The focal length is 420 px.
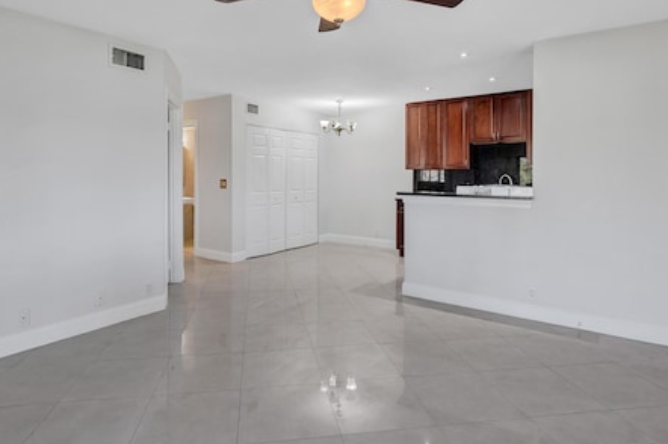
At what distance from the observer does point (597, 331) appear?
3755mm

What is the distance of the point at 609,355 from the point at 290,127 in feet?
18.1

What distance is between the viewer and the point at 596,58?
11.6 feet

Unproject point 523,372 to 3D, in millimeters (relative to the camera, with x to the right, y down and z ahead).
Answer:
(1293, 1012, 3044)

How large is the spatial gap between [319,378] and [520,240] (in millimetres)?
2347

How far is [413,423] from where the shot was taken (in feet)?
7.93

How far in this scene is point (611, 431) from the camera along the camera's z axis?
7.85 ft

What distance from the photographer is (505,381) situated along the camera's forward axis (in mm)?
2916

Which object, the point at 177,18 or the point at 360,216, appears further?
the point at 360,216

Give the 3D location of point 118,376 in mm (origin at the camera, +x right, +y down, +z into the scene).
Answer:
(-1456, 1029, 2901)

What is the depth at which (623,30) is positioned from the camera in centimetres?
341

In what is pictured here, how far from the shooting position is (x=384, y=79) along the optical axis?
522 centimetres

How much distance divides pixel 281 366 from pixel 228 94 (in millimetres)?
4331

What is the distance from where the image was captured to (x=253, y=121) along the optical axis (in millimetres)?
6503

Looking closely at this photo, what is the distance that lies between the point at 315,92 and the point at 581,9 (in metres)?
3.67

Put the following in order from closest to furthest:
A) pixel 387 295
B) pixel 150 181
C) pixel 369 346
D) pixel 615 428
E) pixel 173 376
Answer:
1. pixel 615 428
2. pixel 173 376
3. pixel 369 346
4. pixel 150 181
5. pixel 387 295

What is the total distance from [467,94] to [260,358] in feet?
15.8

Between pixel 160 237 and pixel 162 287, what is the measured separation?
50 centimetres

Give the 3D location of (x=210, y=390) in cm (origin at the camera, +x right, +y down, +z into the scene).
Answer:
(-78, 104, 274)

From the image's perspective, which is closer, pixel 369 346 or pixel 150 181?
pixel 369 346

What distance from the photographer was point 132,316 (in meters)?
4.02

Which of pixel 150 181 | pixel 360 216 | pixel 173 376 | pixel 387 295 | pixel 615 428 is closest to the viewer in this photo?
pixel 615 428

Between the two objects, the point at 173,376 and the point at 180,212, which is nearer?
the point at 173,376
